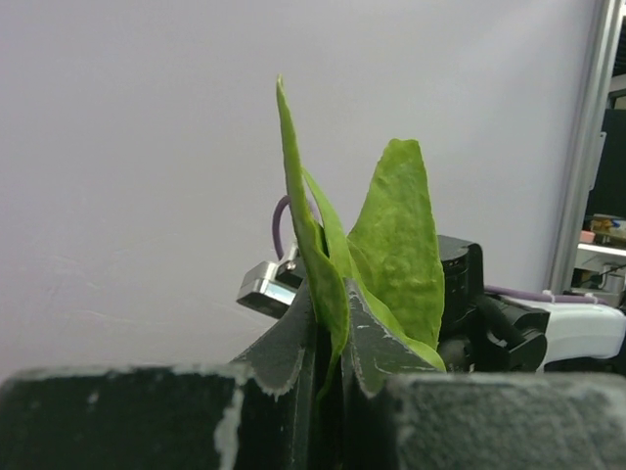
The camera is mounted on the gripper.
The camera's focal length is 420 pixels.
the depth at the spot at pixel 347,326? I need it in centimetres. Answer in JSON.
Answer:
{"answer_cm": 9.8}
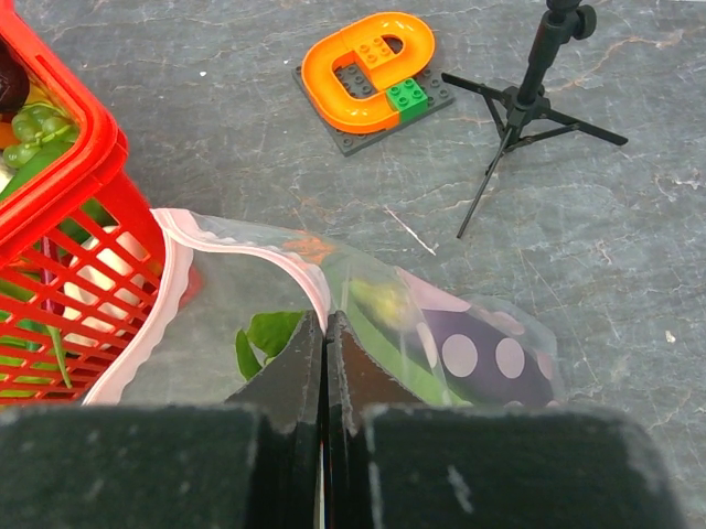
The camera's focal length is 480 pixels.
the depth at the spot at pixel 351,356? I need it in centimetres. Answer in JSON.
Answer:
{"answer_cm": 10.3}
